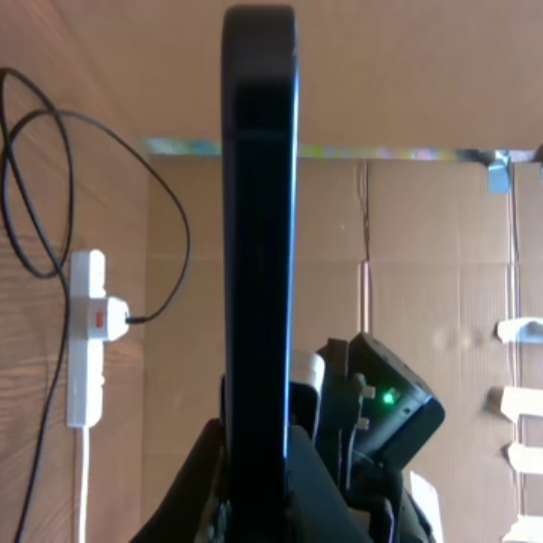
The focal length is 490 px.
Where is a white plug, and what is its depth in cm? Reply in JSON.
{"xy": [100, 309], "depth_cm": 55.4}
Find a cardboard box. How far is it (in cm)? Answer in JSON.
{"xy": [465, 240], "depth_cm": 99.2}
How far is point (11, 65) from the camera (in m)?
0.425
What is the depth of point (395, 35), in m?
0.587
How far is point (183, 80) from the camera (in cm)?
71.0
